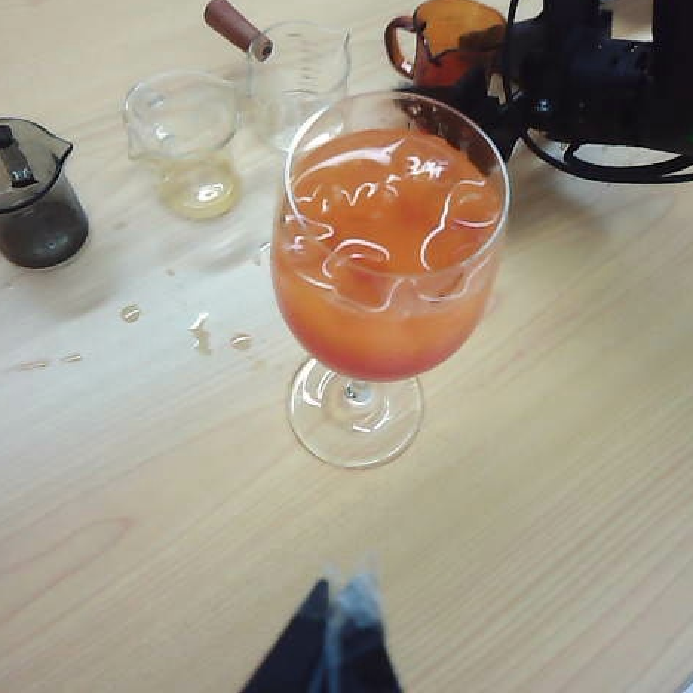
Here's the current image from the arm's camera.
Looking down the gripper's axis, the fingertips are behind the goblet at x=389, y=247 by 12.2 cm.
